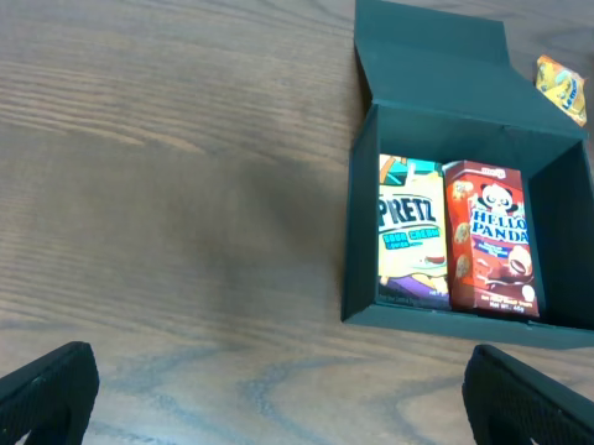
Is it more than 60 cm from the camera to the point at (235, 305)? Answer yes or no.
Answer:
No
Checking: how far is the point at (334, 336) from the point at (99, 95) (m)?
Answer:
0.339 m
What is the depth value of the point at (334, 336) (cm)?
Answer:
34.9 cm
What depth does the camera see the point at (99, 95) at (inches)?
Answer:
16.1 in
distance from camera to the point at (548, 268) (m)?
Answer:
0.393 m
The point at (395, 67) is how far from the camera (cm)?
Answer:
42.8 cm
